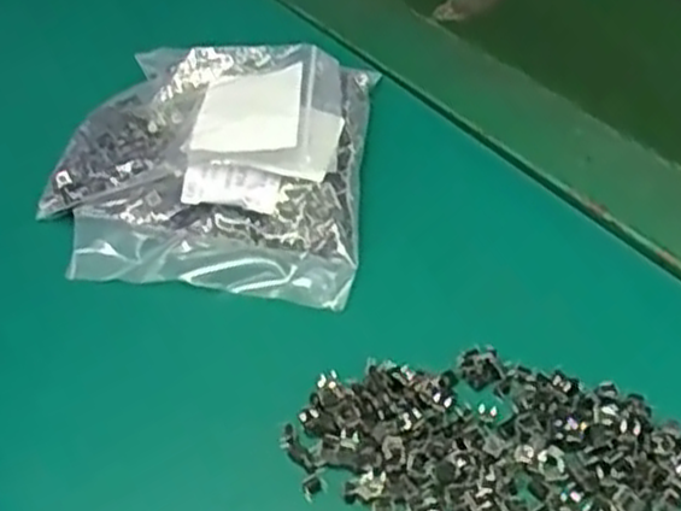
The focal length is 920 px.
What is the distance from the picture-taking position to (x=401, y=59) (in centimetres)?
51.6

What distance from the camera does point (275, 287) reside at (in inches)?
16.07

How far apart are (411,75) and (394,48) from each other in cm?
1.8

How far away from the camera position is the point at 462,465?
0.336m

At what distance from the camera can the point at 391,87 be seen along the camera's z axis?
19.97 inches

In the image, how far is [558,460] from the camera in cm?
33.9

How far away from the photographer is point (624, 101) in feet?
2.155

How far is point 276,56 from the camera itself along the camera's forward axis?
47.2 cm

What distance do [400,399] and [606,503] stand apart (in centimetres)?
8.1

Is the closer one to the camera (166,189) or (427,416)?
(427,416)

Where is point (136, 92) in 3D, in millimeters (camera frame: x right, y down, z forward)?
(-106, -85, 473)

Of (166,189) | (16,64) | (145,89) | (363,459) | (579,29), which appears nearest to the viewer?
(363,459)

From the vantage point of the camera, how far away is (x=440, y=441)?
13.49 inches

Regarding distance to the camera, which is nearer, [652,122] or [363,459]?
[363,459]

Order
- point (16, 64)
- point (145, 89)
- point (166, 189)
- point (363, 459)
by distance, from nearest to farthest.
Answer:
point (363, 459) → point (166, 189) → point (145, 89) → point (16, 64)

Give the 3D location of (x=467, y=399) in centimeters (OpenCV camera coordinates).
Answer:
(4.9, 5.6, 35.9)

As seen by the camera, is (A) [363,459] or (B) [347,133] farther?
(B) [347,133]

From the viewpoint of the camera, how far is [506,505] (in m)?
0.325

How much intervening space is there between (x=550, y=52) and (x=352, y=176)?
253 millimetres

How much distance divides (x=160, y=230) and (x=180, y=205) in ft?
0.049

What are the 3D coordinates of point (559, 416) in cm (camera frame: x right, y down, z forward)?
(8.2, 6.0, 34.9)

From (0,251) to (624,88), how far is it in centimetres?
75.4

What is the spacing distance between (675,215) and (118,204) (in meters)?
0.258
